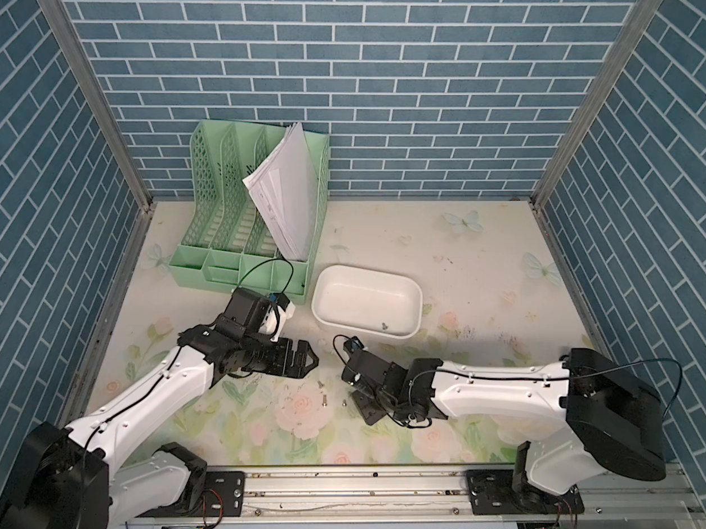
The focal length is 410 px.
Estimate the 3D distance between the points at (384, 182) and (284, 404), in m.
0.68
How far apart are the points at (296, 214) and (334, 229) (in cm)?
20.9
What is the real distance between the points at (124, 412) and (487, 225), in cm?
102.5
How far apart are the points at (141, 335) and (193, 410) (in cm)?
22.6
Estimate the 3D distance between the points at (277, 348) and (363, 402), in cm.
18.4
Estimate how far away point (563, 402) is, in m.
0.46
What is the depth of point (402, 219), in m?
1.18
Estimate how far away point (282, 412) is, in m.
0.85
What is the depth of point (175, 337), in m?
0.95
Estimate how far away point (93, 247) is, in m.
1.00
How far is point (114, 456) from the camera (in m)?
0.43
